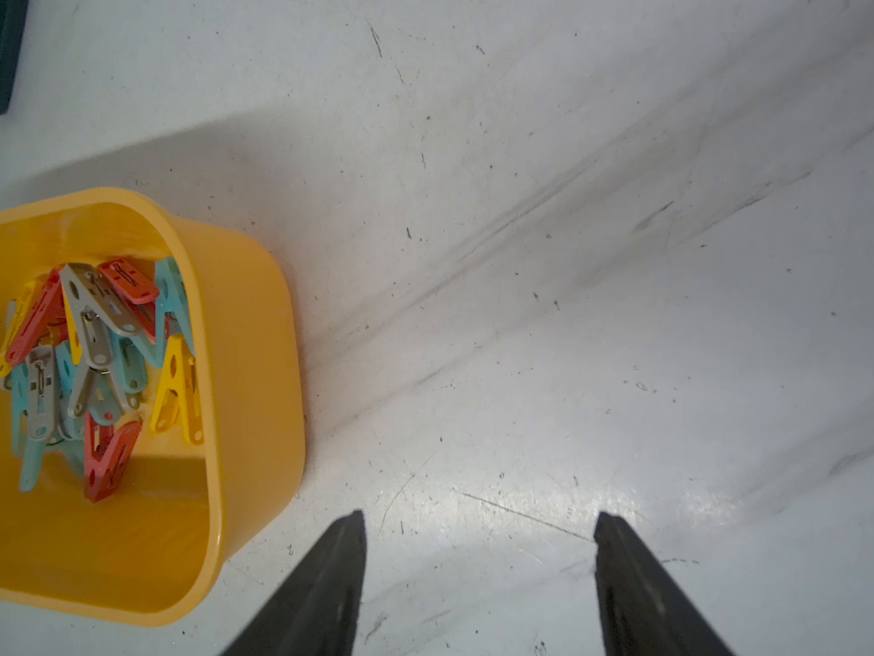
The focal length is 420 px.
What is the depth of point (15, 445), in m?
0.267
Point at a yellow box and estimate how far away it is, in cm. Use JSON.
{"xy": [122, 558], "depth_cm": 20.7}
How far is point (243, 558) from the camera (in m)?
0.236
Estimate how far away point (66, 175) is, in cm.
26.3
